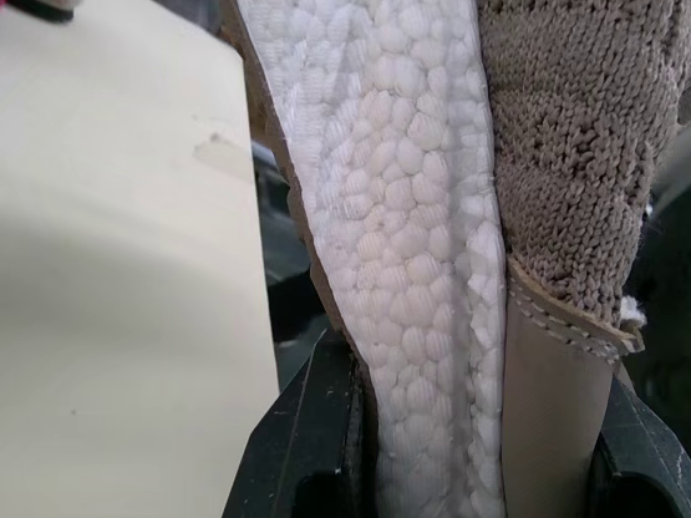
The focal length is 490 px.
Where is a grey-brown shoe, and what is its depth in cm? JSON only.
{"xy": [498, 309], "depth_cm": 5.9}
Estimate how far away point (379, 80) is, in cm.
6.4
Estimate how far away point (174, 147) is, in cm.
41.2
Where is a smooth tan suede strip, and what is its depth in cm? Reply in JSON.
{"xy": [548, 435], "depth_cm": 5.8}
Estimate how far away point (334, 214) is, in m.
0.07
